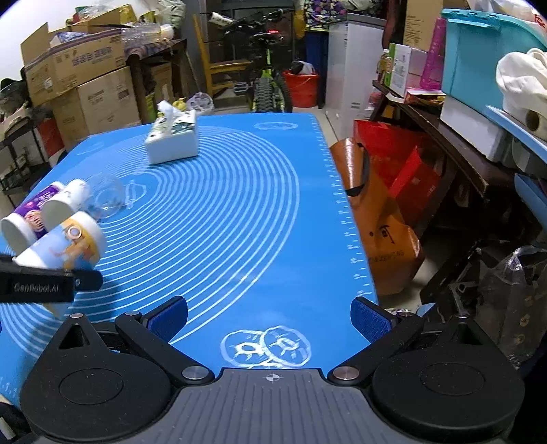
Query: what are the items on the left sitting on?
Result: a table with a blue patterned cover
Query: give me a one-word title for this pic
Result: Workspace
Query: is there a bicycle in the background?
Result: Yes, there's a bike toward the back of the room.
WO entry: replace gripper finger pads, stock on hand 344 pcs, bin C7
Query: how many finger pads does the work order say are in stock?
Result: 344 pcs
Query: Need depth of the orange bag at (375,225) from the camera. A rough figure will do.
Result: 61 cm
